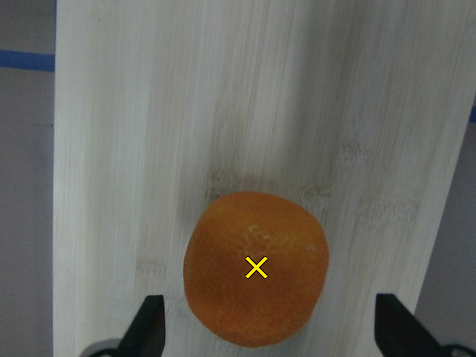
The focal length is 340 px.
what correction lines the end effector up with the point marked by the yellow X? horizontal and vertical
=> Left 5 millimeters, then up 22 millimeters
